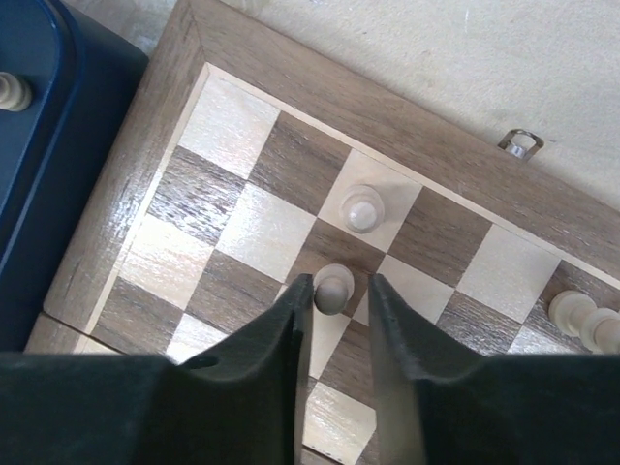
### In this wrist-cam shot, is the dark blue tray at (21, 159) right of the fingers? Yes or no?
No.

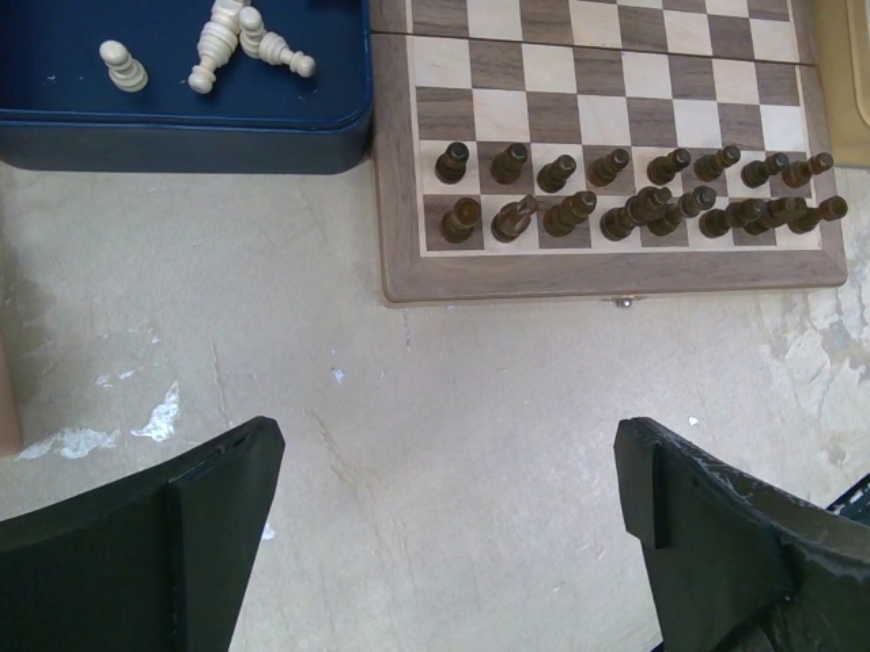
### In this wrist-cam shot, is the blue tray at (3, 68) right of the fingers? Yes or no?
No.

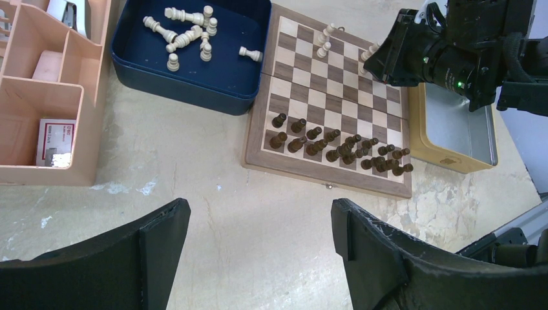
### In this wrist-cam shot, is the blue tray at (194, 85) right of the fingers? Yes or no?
No.

